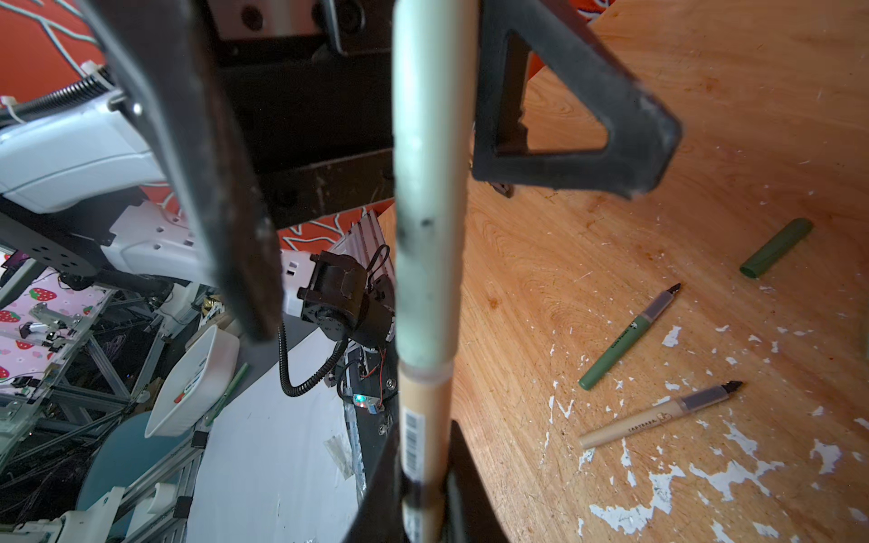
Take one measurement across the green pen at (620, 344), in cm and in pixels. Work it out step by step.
True size ≈ 12.4 cm
Edge pixels: (582, 388), (677, 283)
Apparent size = sqrt((677 - 582)^2 + (388 - 283)^2) = 142 px
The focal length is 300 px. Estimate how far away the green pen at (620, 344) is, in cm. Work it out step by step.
Distance from the camera = focal length * true size / apparent size = 300 * 12.4 / 142 = 26.2 cm
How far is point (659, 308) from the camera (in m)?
0.27
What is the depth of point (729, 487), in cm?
20.5
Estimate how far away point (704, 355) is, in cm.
24.5
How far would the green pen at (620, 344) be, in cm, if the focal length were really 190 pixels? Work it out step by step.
Distance from the camera = focal length * true size / apparent size = 190 * 12.4 / 142 = 16.6 cm
